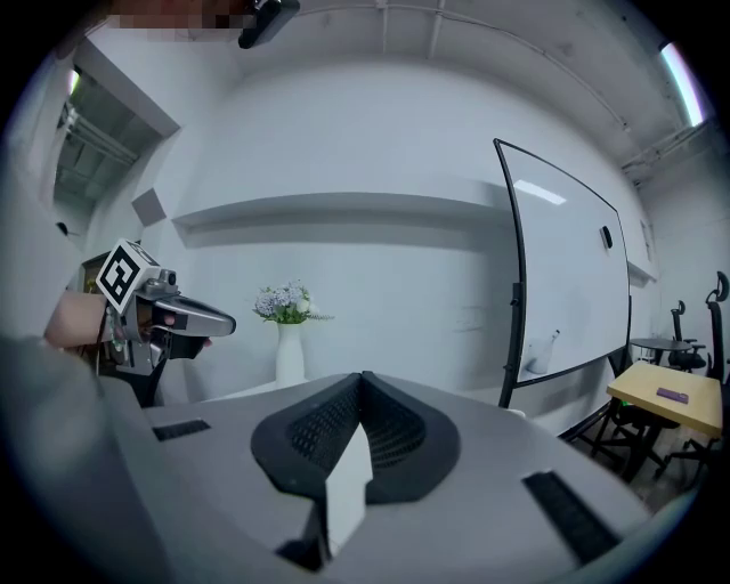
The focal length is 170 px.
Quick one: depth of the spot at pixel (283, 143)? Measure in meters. Around 0.623 meters.
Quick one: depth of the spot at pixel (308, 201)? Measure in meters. Around 0.656 meters.
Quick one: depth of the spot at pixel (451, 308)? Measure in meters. Around 0.728 meters.
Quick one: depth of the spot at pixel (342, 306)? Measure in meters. Around 0.739 meters.
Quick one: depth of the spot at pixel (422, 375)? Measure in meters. Around 0.721 meters.
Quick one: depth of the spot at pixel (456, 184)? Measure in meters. Around 0.597 meters.
